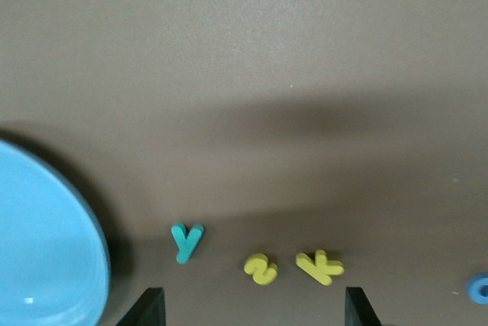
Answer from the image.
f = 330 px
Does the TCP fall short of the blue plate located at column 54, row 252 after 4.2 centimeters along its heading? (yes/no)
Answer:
Yes.
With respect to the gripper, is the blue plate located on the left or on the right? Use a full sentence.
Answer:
The blue plate is positioned to the gripper's left.
